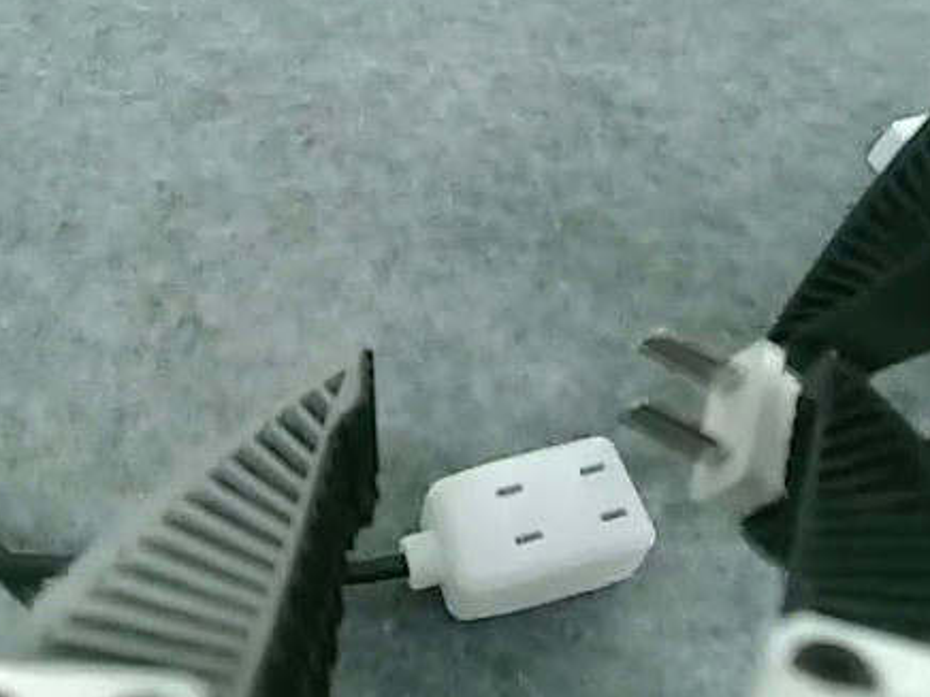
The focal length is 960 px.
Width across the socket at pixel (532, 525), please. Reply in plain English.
Something like 1.3 inches.
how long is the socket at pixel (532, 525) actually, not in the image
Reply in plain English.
I'd put the socket at pixel (532, 525) at 2.2 inches.
